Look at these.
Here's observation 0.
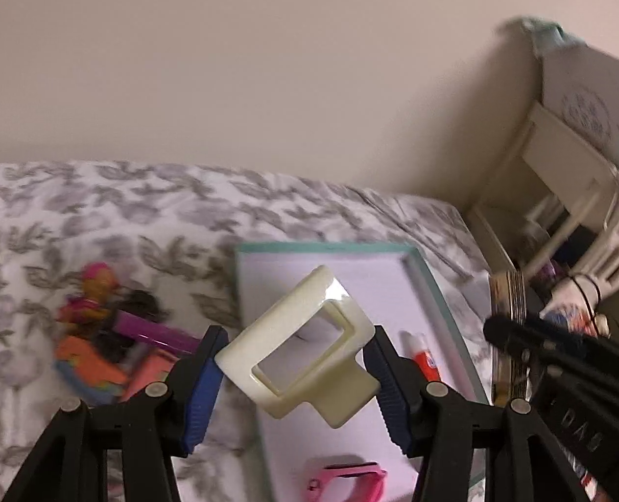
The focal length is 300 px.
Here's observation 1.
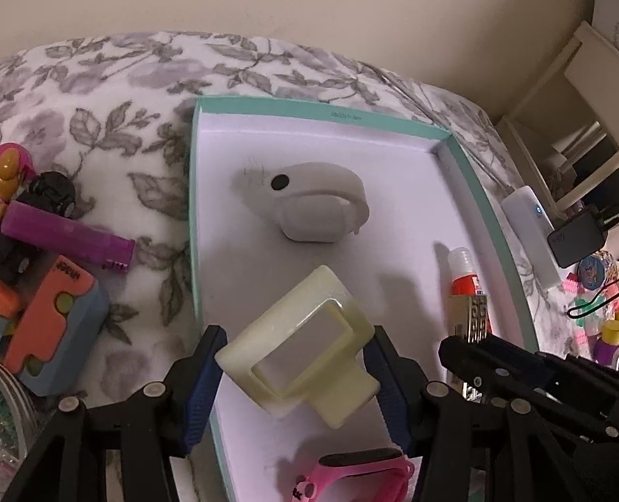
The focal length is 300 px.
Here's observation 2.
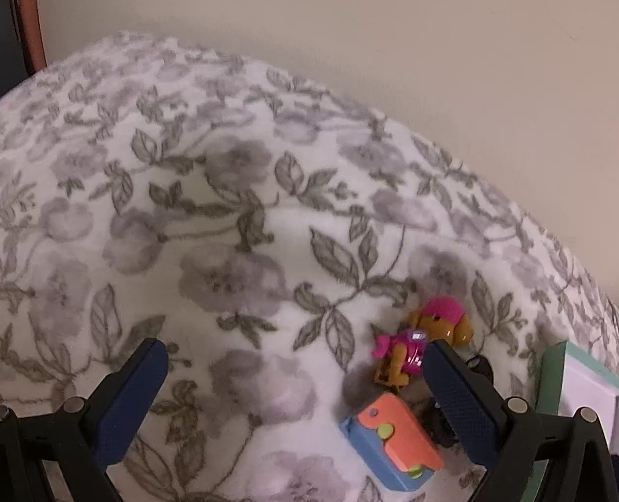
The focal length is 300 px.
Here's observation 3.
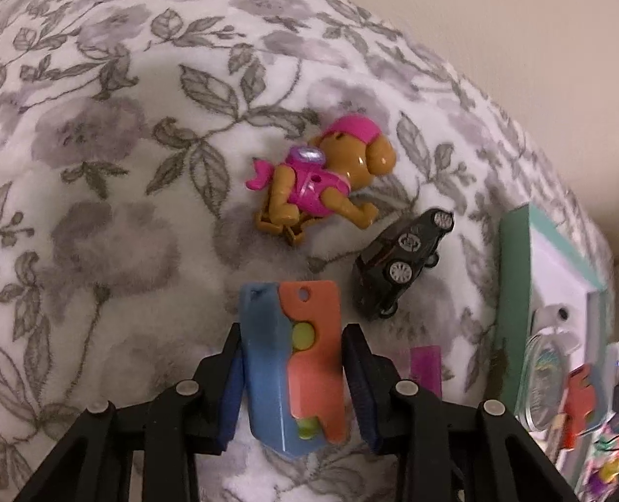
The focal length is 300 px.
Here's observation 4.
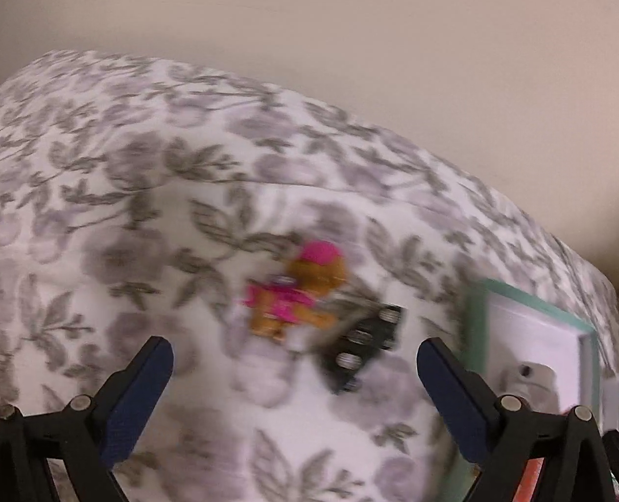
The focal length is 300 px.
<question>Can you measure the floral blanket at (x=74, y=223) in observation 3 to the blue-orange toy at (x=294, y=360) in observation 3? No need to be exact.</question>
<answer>119 mm</answer>
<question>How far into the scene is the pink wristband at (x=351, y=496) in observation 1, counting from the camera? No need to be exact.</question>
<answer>123 mm</answer>
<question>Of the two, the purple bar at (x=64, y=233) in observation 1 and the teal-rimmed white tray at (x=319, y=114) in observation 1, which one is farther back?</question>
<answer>the teal-rimmed white tray</answer>
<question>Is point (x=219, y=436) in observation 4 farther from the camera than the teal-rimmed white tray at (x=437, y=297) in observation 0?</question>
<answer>no</answer>
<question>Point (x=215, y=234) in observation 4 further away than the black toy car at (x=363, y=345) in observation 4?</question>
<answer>yes</answer>
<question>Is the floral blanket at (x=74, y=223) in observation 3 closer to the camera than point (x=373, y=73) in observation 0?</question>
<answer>yes</answer>
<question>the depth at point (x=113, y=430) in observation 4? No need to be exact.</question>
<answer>57 mm</answer>
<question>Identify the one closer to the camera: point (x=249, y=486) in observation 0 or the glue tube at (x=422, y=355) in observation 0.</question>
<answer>point (x=249, y=486) in observation 0</answer>
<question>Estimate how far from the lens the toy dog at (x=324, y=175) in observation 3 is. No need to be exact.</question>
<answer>134 mm</answer>
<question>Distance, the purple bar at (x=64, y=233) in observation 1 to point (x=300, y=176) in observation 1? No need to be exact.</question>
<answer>127 mm</answer>
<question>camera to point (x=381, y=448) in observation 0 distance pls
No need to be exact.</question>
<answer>223 mm</answer>
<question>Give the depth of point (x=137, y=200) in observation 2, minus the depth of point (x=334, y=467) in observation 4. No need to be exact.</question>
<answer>57 mm</answer>
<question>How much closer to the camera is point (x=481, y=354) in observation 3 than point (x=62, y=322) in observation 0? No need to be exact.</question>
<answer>26 mm</answer>
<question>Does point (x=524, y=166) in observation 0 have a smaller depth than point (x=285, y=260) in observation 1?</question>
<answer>no</answer>
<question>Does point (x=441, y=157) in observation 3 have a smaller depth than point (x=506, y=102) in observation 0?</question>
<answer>yes</answer>
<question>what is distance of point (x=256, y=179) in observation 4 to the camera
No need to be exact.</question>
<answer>263 mm</answer>
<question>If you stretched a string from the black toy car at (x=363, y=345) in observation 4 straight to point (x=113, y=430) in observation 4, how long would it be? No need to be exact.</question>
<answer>148 mm</answer>
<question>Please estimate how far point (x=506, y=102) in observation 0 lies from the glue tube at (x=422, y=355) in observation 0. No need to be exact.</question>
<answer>488 mm</answer>
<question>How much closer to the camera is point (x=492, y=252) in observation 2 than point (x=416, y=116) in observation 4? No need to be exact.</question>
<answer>68 mm</answer>
